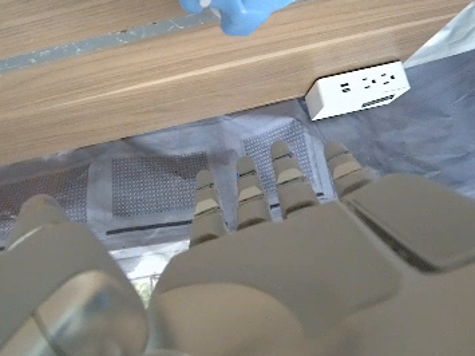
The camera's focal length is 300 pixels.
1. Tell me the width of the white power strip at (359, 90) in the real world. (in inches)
2.5 inches
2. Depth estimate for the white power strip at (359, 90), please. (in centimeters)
46.9 centimeters
